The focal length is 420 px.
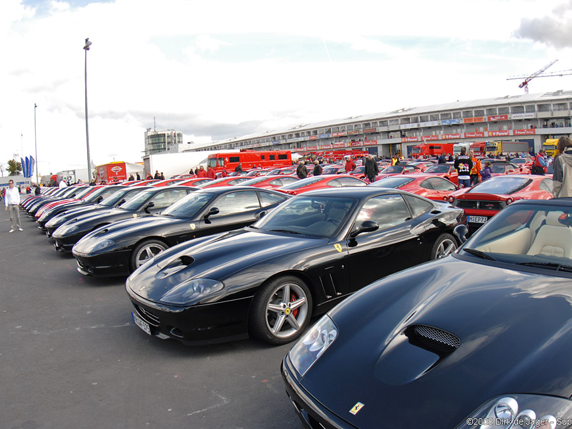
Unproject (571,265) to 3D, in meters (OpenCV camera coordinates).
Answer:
(1.77, 0.32, 2.59)

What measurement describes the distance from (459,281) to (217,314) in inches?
78.9

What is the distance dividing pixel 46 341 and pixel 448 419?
4.27 m

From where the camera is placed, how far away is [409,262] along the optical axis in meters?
4.91

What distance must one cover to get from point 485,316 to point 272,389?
1727mm

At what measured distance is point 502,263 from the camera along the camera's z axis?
2.76 meters

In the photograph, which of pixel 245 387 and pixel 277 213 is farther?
pixel 277 213

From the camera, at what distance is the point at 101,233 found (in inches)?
272

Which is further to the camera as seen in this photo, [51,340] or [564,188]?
[564,188]

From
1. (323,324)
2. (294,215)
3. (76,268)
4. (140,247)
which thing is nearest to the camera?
(323,324)

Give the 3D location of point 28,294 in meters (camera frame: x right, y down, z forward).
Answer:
(-3.89, 1.21, 6.50)

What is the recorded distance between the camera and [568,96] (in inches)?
3099

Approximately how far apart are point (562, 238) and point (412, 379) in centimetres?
179

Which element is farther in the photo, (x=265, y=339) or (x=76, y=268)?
(x=76, y=268)

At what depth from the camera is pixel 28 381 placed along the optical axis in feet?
11.8

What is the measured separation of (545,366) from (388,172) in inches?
814

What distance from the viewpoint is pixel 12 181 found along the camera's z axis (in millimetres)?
14657

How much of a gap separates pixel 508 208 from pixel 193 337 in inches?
110

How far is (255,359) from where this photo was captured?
3667mm

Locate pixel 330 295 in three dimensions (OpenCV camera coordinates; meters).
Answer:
(0.44, 0.80, 4.16)

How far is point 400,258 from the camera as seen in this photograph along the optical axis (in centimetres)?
479

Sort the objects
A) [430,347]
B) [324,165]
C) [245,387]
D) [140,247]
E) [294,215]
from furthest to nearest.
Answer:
[324,165] > [140,247] > [294,215] > [245,387] > [430,347]

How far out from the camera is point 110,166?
46.4 m
